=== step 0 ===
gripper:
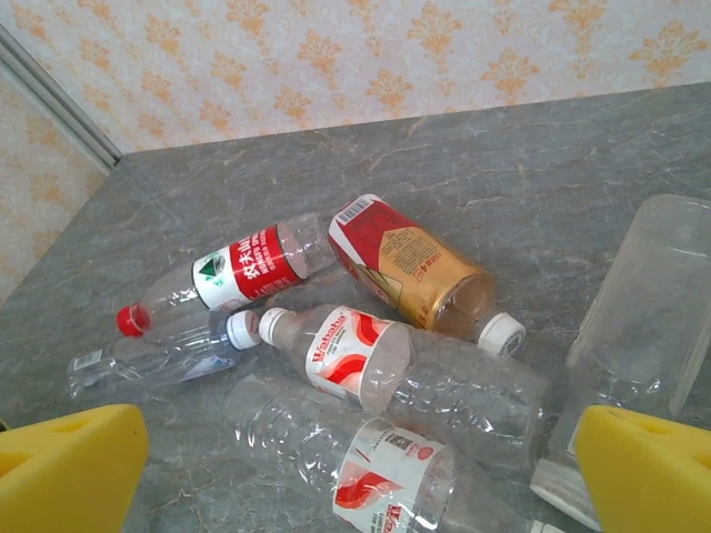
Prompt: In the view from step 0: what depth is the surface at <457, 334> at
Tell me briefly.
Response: The surface at <457, 334> sits about 30.5cm away.

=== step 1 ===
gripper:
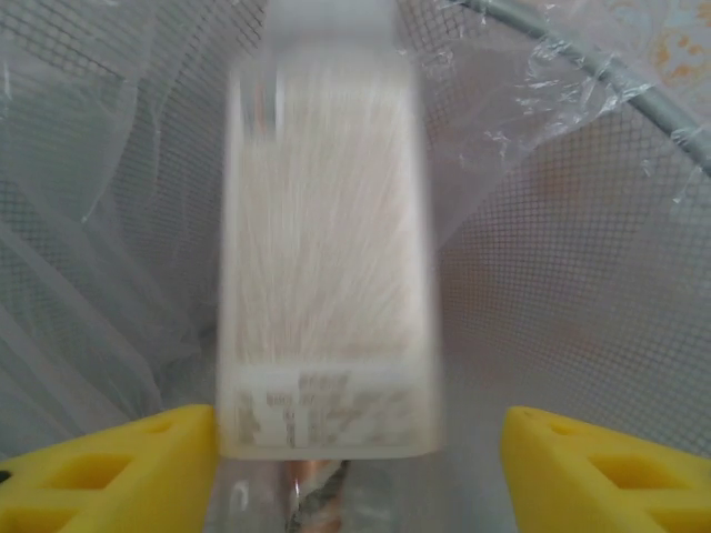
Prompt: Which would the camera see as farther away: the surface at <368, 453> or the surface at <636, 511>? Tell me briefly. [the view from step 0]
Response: The surface at <368, 453> is the more distant one.

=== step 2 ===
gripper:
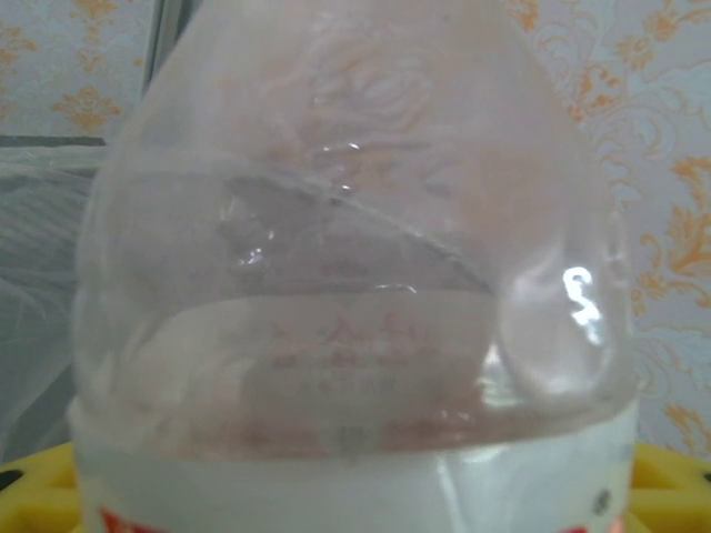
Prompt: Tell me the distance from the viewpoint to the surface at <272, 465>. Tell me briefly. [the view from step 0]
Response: Around 27.7cm.

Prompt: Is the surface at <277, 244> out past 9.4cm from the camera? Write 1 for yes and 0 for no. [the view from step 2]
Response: 1

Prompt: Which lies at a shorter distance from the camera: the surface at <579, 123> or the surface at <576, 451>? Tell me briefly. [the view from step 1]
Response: The surface at <576, 451>, I think.

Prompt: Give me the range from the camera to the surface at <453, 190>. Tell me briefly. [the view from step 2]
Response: Looks like 18.8cm.

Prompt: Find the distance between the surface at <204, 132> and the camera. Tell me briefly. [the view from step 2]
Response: About 21.3cm.

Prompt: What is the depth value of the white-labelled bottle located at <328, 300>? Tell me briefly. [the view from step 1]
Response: It's about 8.9cm away.

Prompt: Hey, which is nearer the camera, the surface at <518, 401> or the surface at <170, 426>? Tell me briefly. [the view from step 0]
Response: the surface at <518, 401>

